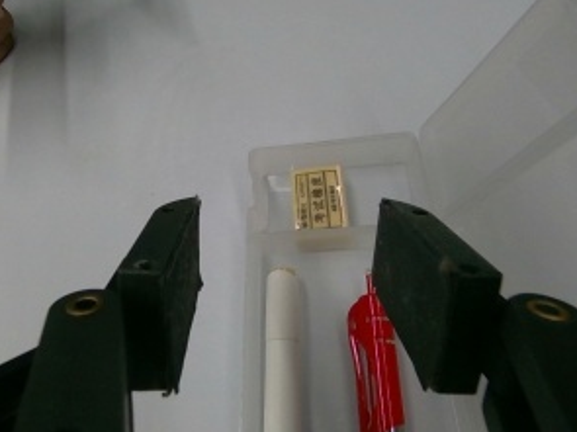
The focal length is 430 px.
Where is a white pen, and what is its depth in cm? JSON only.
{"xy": [284, 346], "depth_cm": 15.4}
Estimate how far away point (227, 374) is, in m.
0.164
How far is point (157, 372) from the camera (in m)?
0.074
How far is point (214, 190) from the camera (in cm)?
20.9
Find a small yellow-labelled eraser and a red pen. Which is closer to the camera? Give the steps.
Small yellow-labelled eraser: pixel (317, 198), depth ≈ 17.9 cm
Red pen: pixel (374, 354), depth ≈ 14.6 cm
Comparison: 14.6 < 17.9
Closer: red pen
